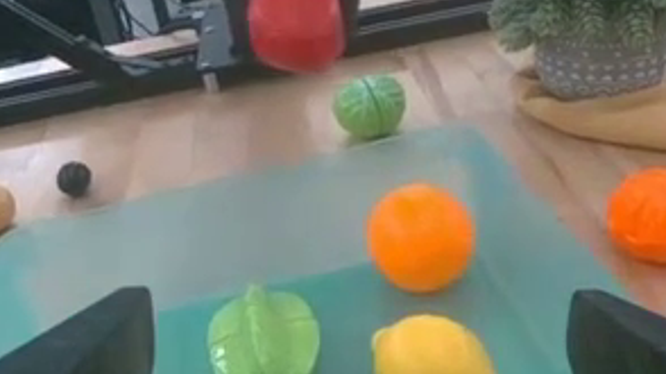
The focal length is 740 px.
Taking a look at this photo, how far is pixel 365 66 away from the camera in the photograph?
66.3cm

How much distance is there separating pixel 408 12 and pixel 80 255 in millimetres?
442

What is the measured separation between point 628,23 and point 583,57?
1.41 inches

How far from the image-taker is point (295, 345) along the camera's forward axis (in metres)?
0.314

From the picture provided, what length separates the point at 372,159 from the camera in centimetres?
39.2

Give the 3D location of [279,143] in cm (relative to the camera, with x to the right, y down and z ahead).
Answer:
(-4.1, -3.2, 55.7)

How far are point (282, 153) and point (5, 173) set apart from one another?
9.26 inches

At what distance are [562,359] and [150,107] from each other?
0.451m

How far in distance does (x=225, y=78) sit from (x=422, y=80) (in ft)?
0.588

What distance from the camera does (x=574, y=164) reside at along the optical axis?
467 millimetres

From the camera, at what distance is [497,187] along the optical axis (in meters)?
0.361

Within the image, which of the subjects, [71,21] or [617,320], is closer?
[617,320]

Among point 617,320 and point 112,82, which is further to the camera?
point 112,82

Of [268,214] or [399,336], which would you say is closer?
[399,336]

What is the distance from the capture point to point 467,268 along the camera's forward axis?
1.285 ft

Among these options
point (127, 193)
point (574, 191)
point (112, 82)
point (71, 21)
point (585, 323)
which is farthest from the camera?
point (71, 21)

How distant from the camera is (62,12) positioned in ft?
6.195

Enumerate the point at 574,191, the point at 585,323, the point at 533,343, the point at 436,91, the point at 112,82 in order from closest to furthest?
the point at 585,323 → the point at 533,343 → the point at 574,191 → the point at 436,91 → the point at 112,82

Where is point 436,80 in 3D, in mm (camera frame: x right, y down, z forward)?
(83, -87, 610)

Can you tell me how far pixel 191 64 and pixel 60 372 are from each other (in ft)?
2.046

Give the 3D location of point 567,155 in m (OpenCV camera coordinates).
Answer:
(0.149, -0.020, 0.479)

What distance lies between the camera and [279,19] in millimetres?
301

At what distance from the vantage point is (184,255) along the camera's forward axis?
1.273 ft
